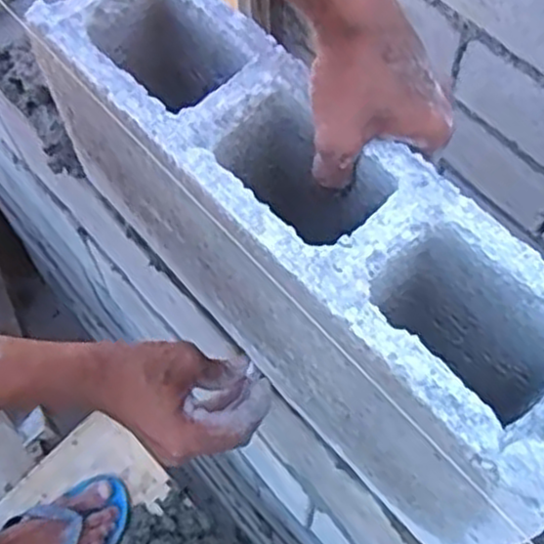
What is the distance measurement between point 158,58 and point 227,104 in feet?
0.383

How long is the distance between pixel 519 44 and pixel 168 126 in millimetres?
1258

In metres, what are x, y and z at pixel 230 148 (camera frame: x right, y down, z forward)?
(-0.023, -0.069, 0.429)

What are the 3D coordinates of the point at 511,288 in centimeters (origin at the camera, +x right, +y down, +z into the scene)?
(11.4, 0.8, 37.2)

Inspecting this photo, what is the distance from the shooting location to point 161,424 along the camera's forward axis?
1.653 ft

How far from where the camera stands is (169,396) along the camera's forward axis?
51.4cm

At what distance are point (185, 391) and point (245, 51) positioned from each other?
22.7 centimetres

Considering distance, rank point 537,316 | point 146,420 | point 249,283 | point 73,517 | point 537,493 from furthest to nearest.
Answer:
point 73,517 > point 146,420 > point 249,283 > point 537,316 > point 537,493

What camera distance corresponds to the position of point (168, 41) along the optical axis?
489 mm

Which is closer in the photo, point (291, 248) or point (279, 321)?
point (291, 248)

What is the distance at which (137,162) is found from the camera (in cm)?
45.5

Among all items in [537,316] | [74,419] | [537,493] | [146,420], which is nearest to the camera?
[537,493]

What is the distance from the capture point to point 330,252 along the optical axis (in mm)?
369

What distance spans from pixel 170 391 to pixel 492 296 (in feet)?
0.744

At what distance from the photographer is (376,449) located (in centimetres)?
44.9

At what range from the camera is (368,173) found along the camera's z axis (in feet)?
1.325

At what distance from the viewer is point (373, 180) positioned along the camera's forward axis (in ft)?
1.323

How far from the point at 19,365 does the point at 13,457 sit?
2.111 feet

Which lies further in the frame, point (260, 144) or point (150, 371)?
point (150, 371)

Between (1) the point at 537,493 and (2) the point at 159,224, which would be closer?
(1) the point at 537,493

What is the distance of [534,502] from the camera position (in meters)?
0.330

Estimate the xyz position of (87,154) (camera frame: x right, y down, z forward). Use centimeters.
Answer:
(-13.3, -8.5, 55.4)

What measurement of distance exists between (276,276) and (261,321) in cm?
9.6
